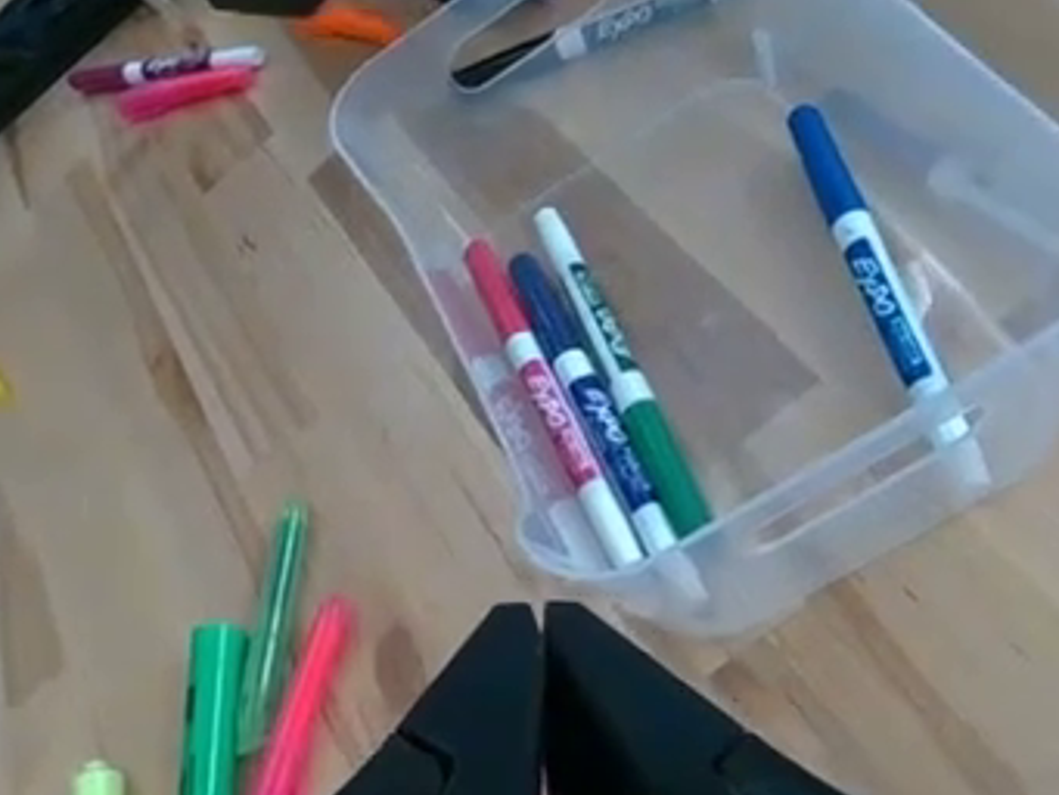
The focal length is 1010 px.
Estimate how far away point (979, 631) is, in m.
0.245
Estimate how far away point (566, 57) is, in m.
0.390
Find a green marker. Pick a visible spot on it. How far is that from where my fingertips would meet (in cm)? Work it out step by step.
Where the fingertips would meet: pixel (550, 642), depth ≈ 10.9 cm
Green marker: pixel (284, 566), depth ≈ 34.6 cm
Ahead = object depth - fingertip depth = 34.6 - 10.9 = 23.7 cm
Right of the fingertips ≈ -6.8 cm
Down from the fingertips ≈ 1.5 cm
Total distance = √(ahead² + right² + down²) = √(23.7² + (-6.8)² + 1.5²) = 24.7 cm
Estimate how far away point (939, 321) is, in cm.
28.1
